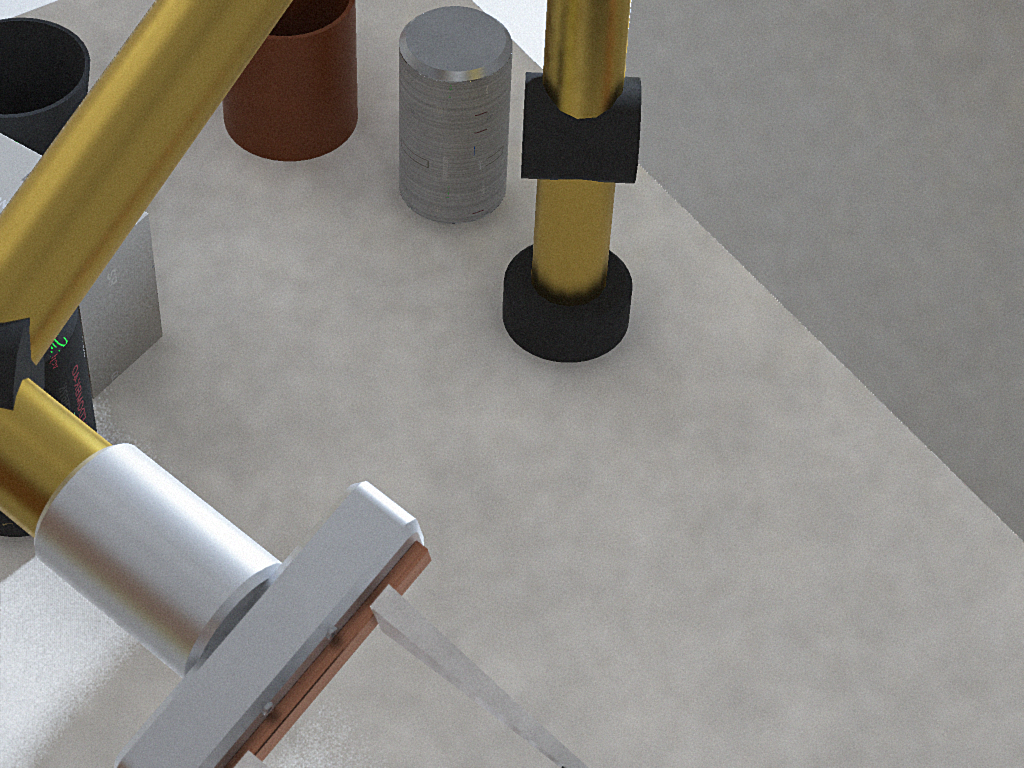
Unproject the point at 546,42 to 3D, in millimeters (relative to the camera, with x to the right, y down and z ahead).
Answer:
(18, -178, 1202)

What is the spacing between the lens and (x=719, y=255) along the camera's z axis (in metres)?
1.39

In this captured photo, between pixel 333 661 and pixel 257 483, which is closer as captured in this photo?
pixel 333 661

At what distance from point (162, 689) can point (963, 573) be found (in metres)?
0.43

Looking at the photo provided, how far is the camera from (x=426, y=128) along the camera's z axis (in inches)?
52.89

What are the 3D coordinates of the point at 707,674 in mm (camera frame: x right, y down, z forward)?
(101, 150, 1190)

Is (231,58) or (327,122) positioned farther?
(327,122)

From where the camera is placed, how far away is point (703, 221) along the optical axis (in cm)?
195.2

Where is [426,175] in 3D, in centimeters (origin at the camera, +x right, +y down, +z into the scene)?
(-5.1, -12.4, 137.2)

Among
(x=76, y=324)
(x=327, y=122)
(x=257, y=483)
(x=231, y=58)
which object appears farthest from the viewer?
(x=327, y=122)

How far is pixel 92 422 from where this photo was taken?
47.94 inches

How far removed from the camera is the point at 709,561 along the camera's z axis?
123.9 cm

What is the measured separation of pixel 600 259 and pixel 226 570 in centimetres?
53.4

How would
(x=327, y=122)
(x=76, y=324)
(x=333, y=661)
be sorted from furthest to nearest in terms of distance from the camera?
(x=327, y=122)
(x=76, y=324)
(x=333, y=661)

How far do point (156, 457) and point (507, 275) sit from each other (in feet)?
0.74

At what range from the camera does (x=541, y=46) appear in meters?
2.81

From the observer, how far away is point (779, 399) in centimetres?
131.7

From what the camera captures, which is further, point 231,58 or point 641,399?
point 641,399

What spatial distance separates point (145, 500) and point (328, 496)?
1.475 feet

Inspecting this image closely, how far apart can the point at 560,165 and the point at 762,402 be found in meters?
0.20

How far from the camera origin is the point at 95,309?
4.122 ft

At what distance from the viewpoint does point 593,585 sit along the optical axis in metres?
1.23

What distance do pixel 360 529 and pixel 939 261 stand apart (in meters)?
0.96
